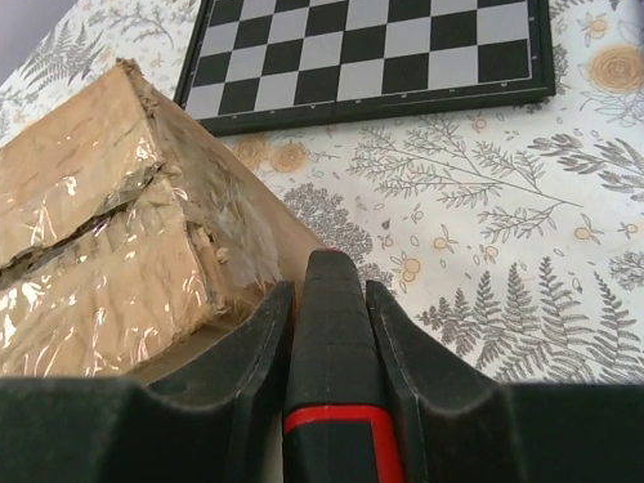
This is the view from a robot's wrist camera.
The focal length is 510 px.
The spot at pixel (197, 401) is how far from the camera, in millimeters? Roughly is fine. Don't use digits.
sixty-eight millimetres
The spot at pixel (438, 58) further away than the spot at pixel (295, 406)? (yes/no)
yes
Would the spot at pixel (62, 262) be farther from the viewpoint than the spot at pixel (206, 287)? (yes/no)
yes
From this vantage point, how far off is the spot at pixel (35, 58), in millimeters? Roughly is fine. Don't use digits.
six hundred six millimetres
